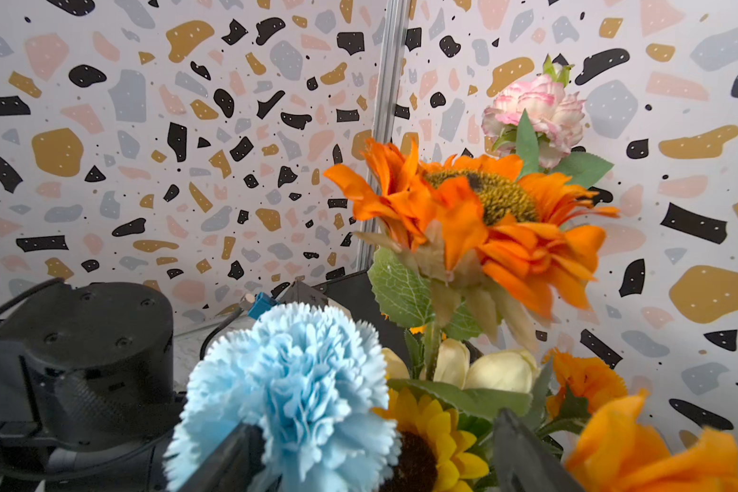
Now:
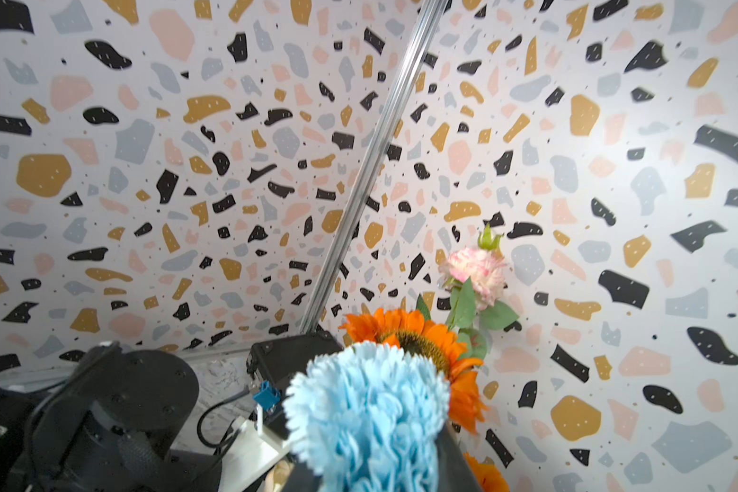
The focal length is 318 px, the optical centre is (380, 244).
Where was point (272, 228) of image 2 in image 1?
[300, 167]
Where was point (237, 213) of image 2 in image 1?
[258, 157]
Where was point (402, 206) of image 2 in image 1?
[434, 100]
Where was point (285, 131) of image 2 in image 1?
[282, 47]
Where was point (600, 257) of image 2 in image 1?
[733, 54]
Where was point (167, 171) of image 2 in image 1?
[173, 124]
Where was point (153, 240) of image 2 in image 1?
[184, 202]
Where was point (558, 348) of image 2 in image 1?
[672, 208]
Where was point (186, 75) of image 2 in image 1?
[154, 3]
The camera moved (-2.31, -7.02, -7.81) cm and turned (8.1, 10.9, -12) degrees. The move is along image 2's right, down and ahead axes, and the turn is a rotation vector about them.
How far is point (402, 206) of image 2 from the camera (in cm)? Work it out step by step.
Same point in image 1: (434, 100)
Lens distortion: small, but non-square pixels can throw off triangulation
Estimated depth ~ 71.3 cm
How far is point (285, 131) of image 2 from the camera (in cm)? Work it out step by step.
Same point in image 1: (282, 47)
Lens distortion: small, but non-square pixels can throw off triangulation
Estimated depth ~ 63.3 cm
